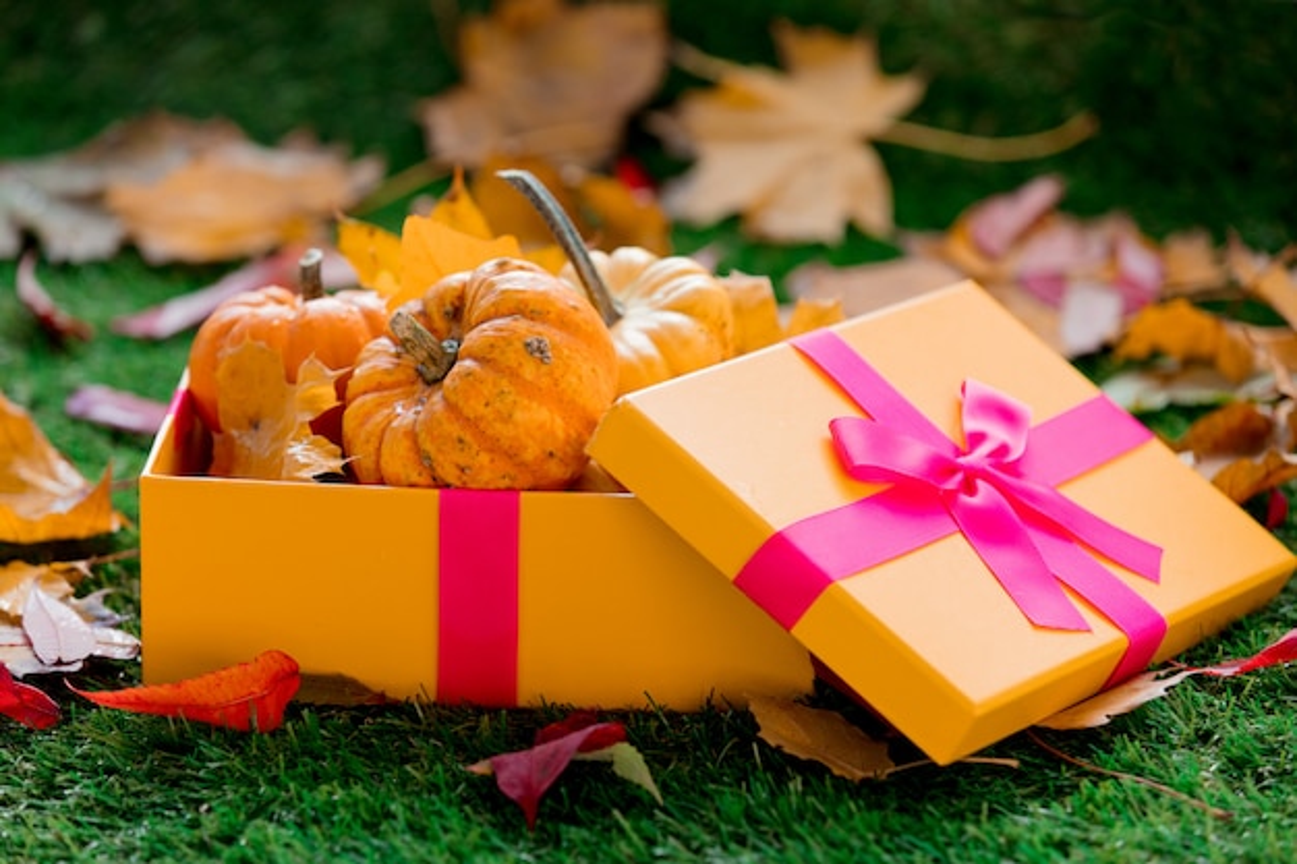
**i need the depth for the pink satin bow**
About 78.0 cm.

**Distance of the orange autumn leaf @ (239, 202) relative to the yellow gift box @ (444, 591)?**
About 46.9 cm.

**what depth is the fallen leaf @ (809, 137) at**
About 120.5 cm.

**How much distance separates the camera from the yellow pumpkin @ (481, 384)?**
About 76.0 cm.

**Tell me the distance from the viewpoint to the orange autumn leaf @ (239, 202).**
About 118.4 cm.

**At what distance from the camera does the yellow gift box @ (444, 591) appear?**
About 76.1 cm.

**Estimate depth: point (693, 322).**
About 83.2 cm.

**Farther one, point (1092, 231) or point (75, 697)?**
Point (1092, 231).

